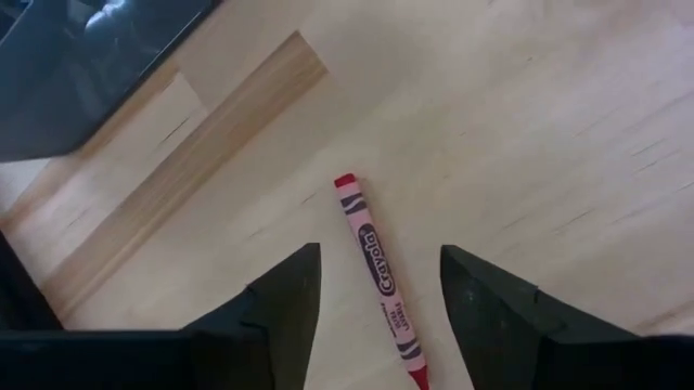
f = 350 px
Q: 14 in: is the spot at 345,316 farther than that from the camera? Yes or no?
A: No.
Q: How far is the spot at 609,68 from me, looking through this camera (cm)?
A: 11.4 cm.
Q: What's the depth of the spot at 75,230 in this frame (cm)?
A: 18.1 cm.
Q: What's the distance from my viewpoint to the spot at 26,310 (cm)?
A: 18.6 cm.
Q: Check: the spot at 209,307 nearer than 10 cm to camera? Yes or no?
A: No.
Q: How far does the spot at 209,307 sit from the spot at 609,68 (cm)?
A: 18.5 cm.
